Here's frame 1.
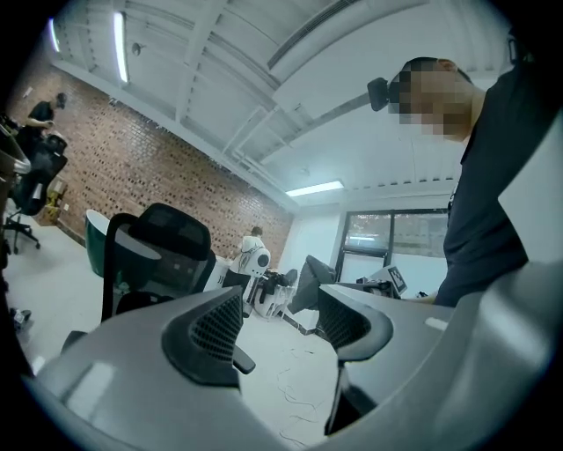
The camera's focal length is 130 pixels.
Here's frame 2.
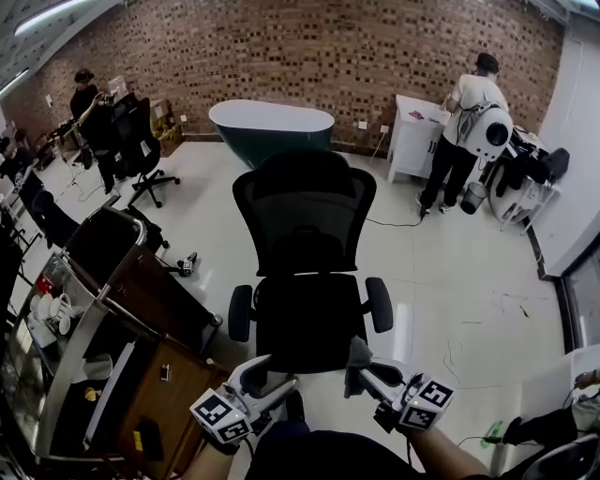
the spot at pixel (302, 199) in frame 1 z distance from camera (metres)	3.42
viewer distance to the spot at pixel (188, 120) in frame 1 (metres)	1.87
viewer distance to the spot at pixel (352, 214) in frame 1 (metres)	2.85
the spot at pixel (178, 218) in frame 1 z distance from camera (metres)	0.49
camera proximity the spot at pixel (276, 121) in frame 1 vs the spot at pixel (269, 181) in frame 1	spot at pixel (276, 121) in frame 1
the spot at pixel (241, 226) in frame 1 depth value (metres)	2.70
